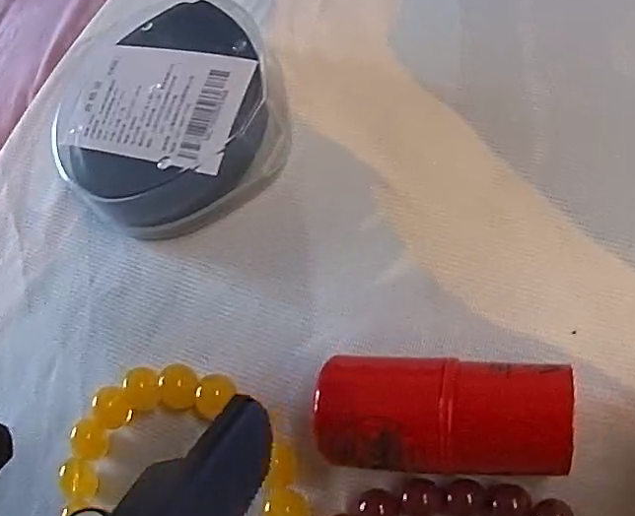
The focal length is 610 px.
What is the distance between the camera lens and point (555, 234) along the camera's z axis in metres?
0.146

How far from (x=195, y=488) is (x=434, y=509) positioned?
0.060 meters

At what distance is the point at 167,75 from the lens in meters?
0.173

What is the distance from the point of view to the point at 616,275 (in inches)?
5.39

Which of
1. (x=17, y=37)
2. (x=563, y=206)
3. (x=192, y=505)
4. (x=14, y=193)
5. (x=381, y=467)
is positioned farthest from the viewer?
(x=17, y=37)

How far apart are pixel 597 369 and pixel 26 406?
0.553 ft

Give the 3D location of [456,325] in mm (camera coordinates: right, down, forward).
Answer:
(34, 17, 145)

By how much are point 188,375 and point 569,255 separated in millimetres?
103

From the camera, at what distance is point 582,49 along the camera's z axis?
163 millimetres

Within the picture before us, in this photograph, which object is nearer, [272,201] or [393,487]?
[393,487]

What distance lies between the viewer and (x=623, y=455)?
0.399 ft

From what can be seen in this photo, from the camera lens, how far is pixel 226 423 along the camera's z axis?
109 mm

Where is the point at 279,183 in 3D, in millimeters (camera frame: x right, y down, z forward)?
(-11, -21, 175)

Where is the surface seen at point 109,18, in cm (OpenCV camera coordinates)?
(-9.3, -9.5, 23.0)

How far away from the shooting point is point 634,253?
0.451ft

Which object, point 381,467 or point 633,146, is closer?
point 381,467

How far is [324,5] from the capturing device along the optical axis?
197 mm

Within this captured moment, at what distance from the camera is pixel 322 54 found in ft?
0.619

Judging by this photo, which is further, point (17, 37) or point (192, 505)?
point (17, 37)

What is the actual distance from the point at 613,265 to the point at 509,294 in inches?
1.10

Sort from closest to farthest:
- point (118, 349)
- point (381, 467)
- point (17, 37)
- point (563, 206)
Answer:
1. point (381, 467)
2. point (563, 206)
3. point (118, 349)
4. point (17, 37)

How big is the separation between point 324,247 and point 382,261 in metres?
0.016

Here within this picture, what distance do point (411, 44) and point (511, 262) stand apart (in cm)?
7.9
